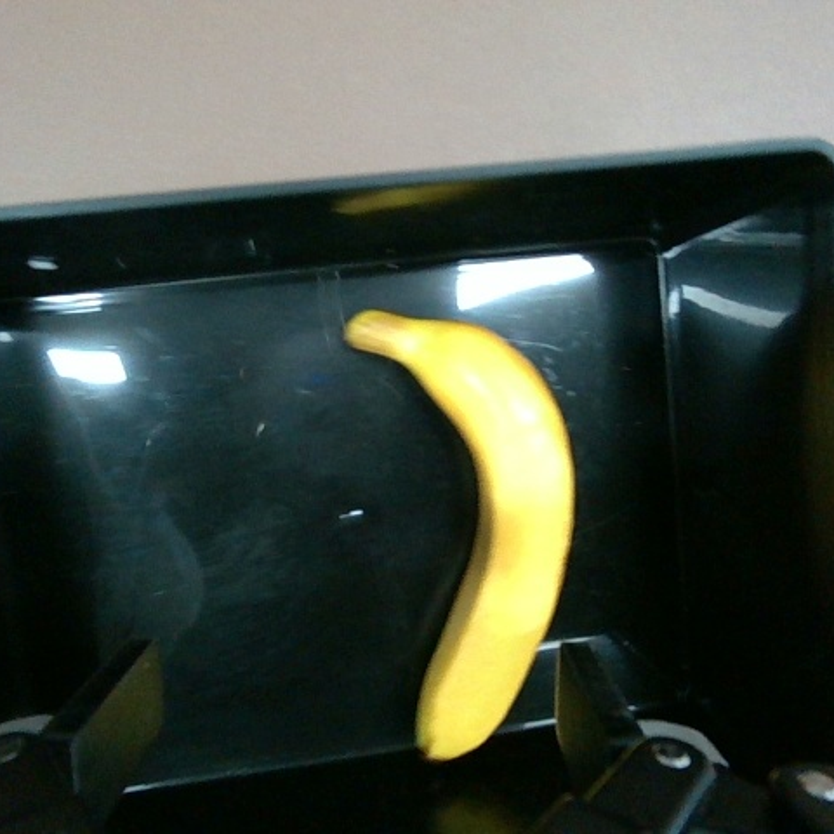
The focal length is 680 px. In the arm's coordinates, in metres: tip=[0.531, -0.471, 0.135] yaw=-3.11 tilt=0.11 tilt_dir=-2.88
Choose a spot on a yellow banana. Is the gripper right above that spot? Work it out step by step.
Yellow banana: pixel (490, 391)
Spot straight below the gripper: (348, 549)
Offset right in the image ≈ 0.055 m
Offset up in the image ≈ 0.067 m
Image right, in the arm's axes = (cos(yaw), sin(yaw)) = (cos(-3.11), sin(-3.11)) = (-1.000, -0.032)
Image up, in the arm's axes = (-sin(yaw), cos(yaw)) = (0.032, -1.000)
Move = offset right * image right + offset up * image up = 0.055 * (-1.000, -0.032) + 0.067 * (0.032, -1.000) = (-0.053, -0.069) m
Target = tip + move = (0.531, -0.471) + (-0.053, -0.069) = (0.478, -0.540) m
Distance to move = sqrt((-0.053)^2 + (-0.069)^2) = 0.087 m
Lined up (within 0.02 m)? 0.087 >= 0.02, so no
